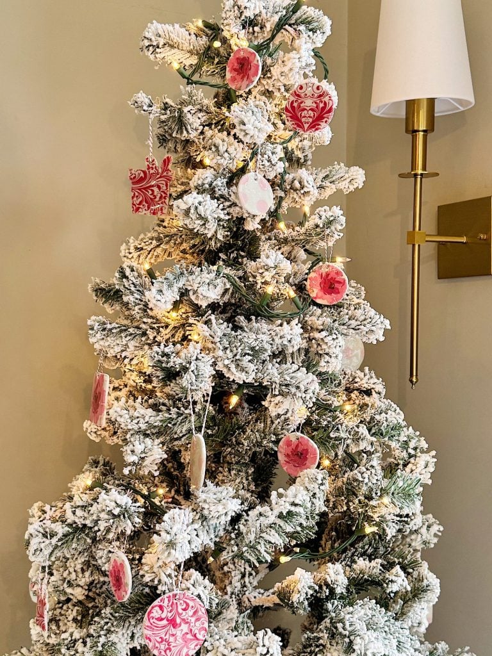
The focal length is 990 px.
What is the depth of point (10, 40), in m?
1.622
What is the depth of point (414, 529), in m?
1.429
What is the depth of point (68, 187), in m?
1.686
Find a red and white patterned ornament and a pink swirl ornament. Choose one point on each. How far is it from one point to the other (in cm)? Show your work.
Red and white patterned ornament: at (151, 186), depth ~ 139.6 cm
Pink swirl ornament: at (309, 107), depth ~ 132.9 cm
Gap in the image plane ~ 23.8 cm
Depth gap = 139.6 - 132.9 = 6.7 cm
Distance = sqrt(gap in the image plane**2 + depth gap**2) = sqrt(23.8**2 + 6.7**2) = 24.7 cm
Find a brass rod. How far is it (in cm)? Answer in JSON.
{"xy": [414, 284], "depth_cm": 162.2}
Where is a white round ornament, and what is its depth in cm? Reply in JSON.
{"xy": [120, 576], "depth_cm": 125.7}
